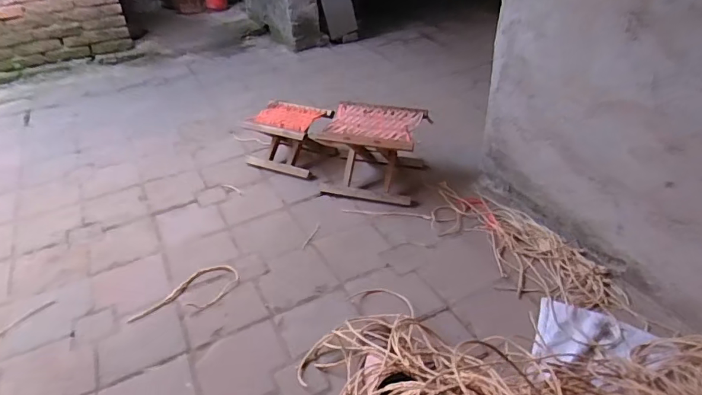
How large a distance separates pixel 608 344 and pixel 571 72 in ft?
2.242

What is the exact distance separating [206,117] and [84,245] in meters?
0.932

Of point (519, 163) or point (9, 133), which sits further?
point (9, 133)

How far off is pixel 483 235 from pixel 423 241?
190mm

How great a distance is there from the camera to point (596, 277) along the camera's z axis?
1263 millimetres

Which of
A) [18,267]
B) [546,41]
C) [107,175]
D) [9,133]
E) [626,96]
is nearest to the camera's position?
[626,96]

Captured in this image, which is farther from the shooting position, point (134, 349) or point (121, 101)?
point (121, 101)

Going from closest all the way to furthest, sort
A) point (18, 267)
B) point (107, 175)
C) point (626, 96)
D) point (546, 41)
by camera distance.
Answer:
point (626, 96) < point (546, 41) < point (18, 267) < point (107, 175)

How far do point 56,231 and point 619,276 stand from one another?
5.758ft

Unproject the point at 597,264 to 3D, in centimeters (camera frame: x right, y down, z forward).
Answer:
(69.8, 18.9, 128.9)

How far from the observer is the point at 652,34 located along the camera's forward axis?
0.943 meters

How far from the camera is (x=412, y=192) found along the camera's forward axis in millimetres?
1653

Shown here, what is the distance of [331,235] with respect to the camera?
144.0 cm

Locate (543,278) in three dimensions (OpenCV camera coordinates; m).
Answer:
(0.538, 0.226, 1.268)

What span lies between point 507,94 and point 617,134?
1.188 feet

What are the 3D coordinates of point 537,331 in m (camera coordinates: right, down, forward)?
(0.448, 0.323, 1.093)

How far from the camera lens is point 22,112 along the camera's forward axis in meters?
2.373

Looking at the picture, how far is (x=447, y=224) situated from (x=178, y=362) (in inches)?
34.32

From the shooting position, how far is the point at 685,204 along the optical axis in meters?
1.042

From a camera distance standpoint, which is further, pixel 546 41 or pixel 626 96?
pixel 546 41

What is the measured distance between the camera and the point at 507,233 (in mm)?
1419

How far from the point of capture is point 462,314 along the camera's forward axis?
3.915 feet

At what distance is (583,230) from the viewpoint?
4.309ft
